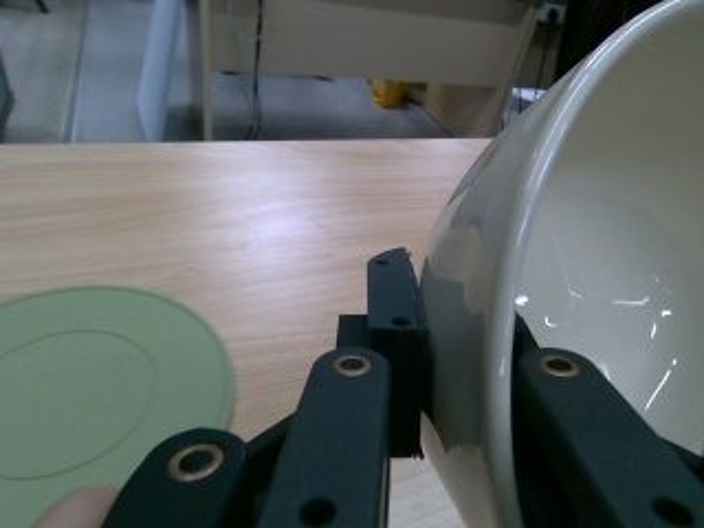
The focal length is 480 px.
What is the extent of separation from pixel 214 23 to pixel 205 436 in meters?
1.550

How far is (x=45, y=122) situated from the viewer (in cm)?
169.7

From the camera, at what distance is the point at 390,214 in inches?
16.59

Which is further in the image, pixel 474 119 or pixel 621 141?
pixel 474 119

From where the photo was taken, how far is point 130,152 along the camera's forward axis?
1.428 feet

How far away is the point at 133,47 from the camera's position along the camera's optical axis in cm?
236.9

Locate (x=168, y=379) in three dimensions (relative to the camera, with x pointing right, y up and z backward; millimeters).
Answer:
(-96, -61, -257)

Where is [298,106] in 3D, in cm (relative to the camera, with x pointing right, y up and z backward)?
(-23.8, 70.7, -216.5)

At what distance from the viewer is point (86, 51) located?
2.244 m

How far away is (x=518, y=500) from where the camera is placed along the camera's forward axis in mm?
64

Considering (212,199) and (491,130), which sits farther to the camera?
(491,130)

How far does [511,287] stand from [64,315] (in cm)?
28.2

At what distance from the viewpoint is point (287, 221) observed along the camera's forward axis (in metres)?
0.390

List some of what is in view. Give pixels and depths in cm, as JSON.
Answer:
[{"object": "flat green round plate", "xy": [49, 397], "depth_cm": 23.9}, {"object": "white bowl", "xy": [676, 254], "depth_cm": 14.5}]

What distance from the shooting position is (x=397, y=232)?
0.403 m

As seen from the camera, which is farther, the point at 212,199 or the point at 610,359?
the point at 212,199

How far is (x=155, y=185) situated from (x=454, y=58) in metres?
1.408
